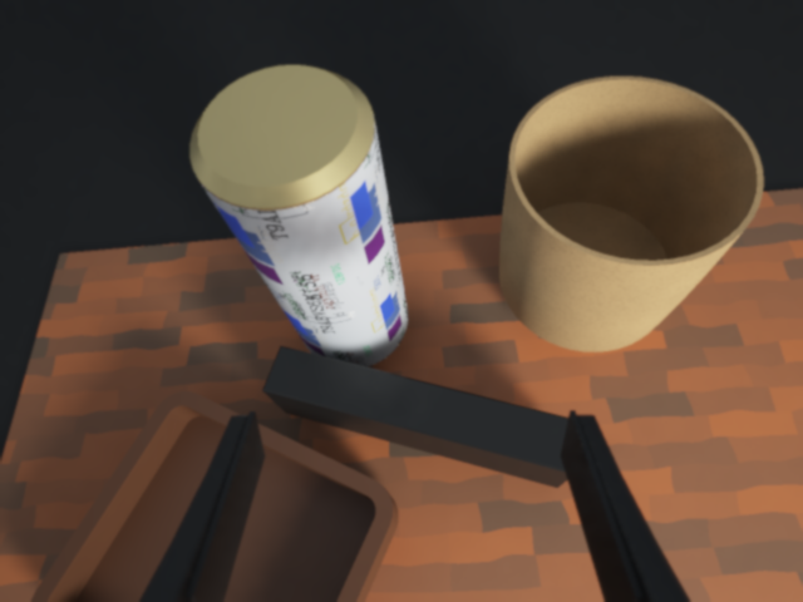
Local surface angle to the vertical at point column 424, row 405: 90°
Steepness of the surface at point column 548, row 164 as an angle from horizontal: 89°
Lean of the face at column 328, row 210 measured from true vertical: 0°
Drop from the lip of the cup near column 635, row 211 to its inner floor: 8 centimeters
